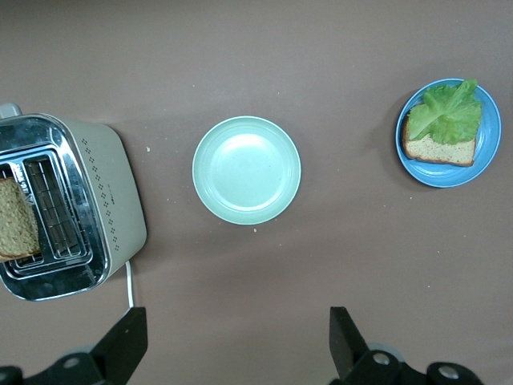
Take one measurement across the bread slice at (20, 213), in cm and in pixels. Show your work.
Actual span ≈ 9.2 cm
Opposite edges: (20, 188), (20, 257)
Apparent span = 257 - 188 = 69 px
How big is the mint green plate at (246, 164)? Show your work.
Actual span ≈ 19.7 cm
Opposite edges: (246, 116), (246, 224)
Apparent span = 224 - 116 = 108 px
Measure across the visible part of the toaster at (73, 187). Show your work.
Actual span ≈ 24.1 cm
Opposite edges: (73, 120), (73, 293)
Apparent span = 293 - 120 = 173 px
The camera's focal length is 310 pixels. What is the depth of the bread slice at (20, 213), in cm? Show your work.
Distance = focal length × actual span / apparent span = 310 × 9.2 / 69 = 41.3 cm
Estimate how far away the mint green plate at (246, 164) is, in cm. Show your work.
Distance = focal length × actual span / apparent span = 310 × 19.7 / 108 = 56.5 cm
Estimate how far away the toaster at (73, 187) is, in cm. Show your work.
Distance = focal length × actual span / apparent span = 310 × 24.1 / 173 = 43.2 cm
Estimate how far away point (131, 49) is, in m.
0.55
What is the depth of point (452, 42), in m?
0.57
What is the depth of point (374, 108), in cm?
57.9
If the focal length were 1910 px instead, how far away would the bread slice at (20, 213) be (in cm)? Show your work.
Distance = focal length × actual span / apparent span = 1910 × 9.2 / 69 = 254.7 cm
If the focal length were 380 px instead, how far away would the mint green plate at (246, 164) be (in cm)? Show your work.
Distance = focal length × actual span / apparent span = 380 × 19.7 / 108 = 69.3 cm
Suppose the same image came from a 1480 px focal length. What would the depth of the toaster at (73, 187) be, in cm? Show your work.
Distance = focal length × actual span / apparent span = 1480 × 24.1 / 173 = 206.2 cm
